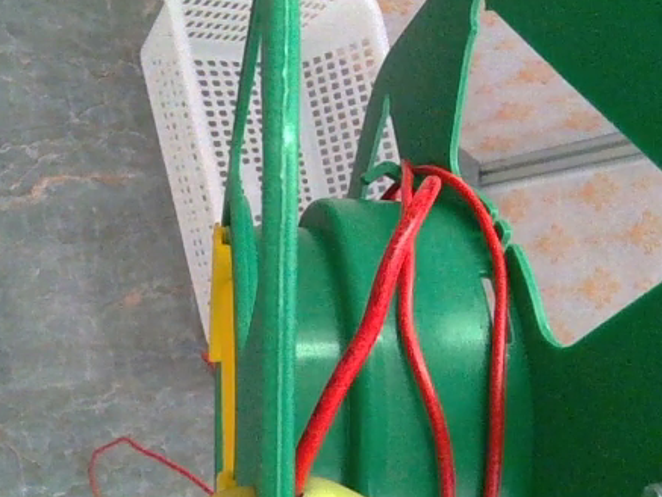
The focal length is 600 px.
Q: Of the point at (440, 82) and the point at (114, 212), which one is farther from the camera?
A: point at (114, 212)
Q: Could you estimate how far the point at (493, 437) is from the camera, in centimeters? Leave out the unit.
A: 12.4
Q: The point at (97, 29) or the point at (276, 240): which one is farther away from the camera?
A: point at (97, 29)
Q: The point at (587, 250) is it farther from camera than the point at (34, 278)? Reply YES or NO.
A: YES
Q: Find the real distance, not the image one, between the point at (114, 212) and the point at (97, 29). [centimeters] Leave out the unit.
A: 15.3
